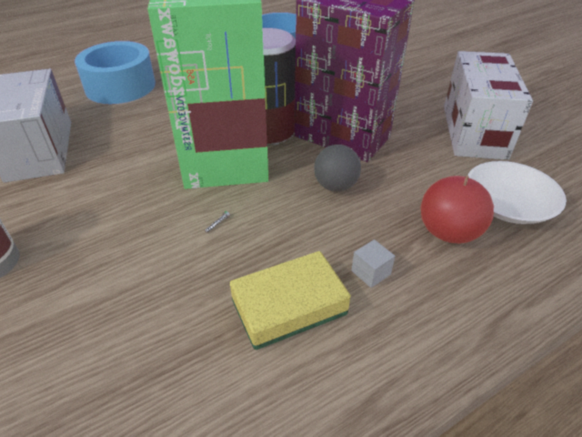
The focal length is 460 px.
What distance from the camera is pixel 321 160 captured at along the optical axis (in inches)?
18.86

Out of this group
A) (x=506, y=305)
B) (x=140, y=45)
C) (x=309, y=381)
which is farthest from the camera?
(x=140, y=45)

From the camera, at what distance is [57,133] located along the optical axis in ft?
1.75

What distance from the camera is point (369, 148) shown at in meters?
0.53

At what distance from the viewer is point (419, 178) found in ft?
1.72

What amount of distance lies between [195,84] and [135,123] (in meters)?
0.22

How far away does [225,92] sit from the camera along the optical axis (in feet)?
1.43

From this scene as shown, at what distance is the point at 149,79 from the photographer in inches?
26.08

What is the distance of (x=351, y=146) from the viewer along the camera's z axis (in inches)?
21.35

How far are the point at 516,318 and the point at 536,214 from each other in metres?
0.14

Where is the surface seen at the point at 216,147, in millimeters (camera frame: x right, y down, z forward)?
(-78, -74, 477)

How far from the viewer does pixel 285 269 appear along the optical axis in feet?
1.28

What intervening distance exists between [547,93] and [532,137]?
0.430 feet

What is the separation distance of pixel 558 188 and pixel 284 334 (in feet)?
1.06

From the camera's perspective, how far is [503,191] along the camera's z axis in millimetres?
501

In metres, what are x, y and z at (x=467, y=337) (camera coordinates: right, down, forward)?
(0.143, 0.096, 0.374)

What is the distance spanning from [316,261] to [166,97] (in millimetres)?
209

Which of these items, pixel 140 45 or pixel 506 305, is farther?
pixel 140 45

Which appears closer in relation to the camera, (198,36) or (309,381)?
(309,381)

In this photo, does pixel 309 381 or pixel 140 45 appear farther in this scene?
pixel 140 45

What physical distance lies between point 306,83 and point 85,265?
0.31 metres

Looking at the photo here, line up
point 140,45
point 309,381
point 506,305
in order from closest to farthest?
1. point 309,381
2. point 506,305
3. point 140,45

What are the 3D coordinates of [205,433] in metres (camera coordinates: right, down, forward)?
(-0.059, 0.149, 0.317)
